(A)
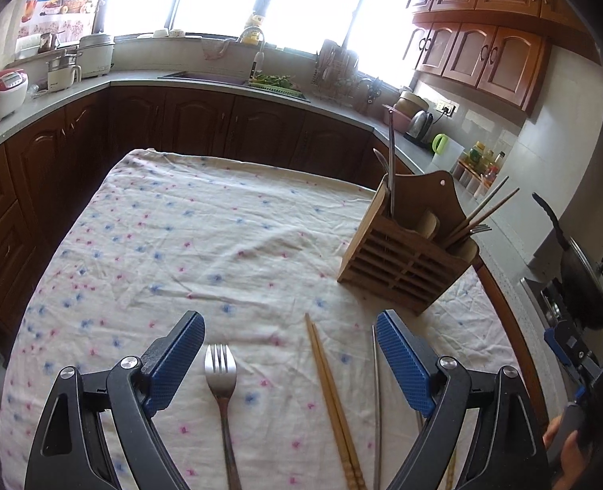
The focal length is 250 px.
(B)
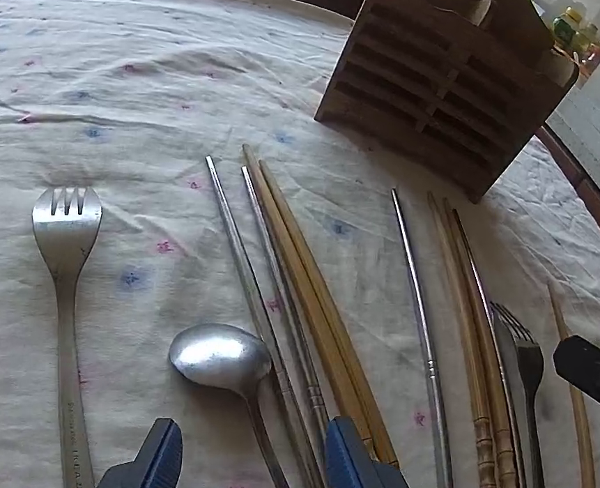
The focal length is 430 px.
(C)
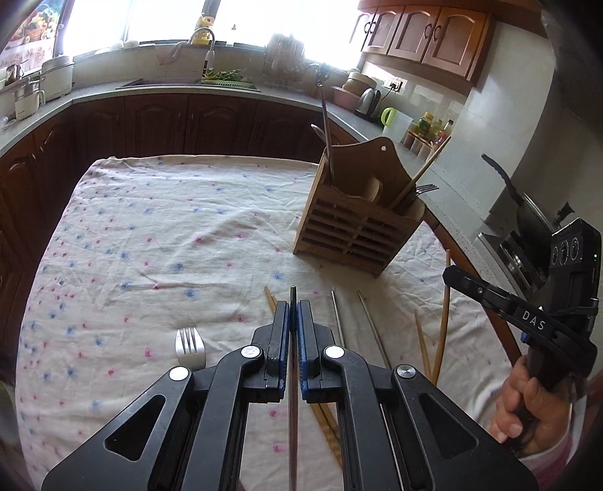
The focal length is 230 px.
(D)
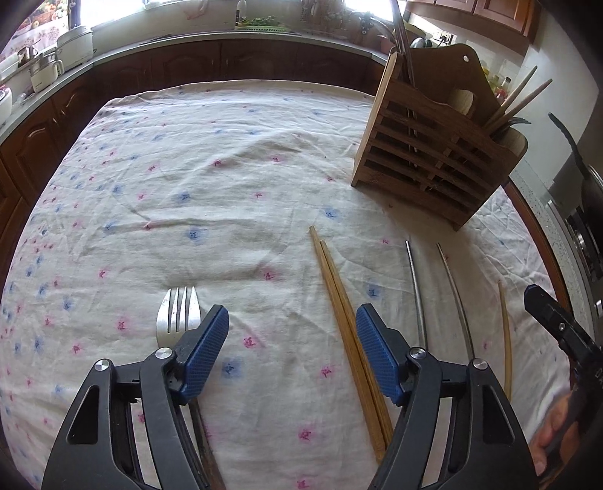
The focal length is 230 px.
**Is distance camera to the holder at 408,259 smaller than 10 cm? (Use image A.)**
nope

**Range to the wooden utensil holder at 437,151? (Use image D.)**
approx. 16.0 cm

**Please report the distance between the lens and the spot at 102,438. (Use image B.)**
approx. 11.1 cm

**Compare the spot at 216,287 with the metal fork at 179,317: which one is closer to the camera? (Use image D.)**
the metal fork at 179,317

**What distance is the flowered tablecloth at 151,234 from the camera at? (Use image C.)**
approx. 27.9 cm

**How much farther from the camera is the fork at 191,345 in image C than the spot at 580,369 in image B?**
5.0 cm

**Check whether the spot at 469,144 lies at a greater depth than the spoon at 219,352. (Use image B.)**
yep

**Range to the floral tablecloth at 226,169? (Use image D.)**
approx. 20.4 cm

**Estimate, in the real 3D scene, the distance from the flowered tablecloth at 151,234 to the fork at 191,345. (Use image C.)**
approx. 17.0 cm

